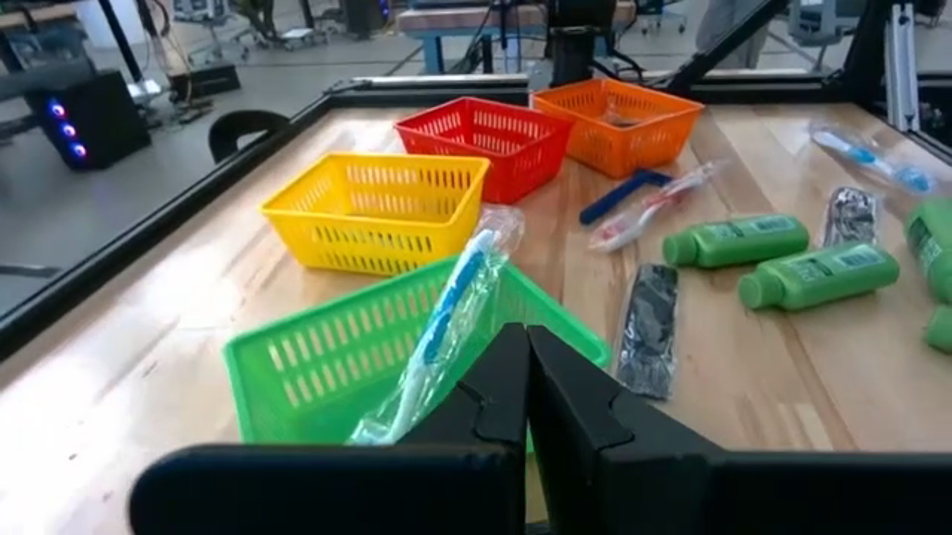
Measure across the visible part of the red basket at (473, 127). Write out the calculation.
True size: about 16.6 cm
Edges: (398, 129), (560, 167)
Apparent size = sqrt((560 - 398)^2 + (167 - 129)^2) = 166 px
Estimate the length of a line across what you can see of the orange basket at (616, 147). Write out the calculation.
True size: about 16.2 cm
Edges: (534, 108), (682, 147)
Apparent size = sqrt((682 - 534)^2 + (147 - 108)^2) = 153 px
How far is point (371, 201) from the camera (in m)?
0.449
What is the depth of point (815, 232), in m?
0.386
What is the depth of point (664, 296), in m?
0.328
